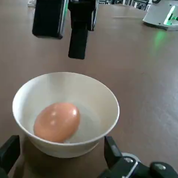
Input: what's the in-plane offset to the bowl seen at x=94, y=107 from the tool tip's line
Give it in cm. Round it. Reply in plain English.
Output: I'd say 4 cm right and 2 cm up.
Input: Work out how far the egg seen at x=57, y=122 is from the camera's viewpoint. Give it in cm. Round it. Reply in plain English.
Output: I'd say 16 cm.
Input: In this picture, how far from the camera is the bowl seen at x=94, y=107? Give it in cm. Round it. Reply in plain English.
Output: Its depth is about 20 cm.
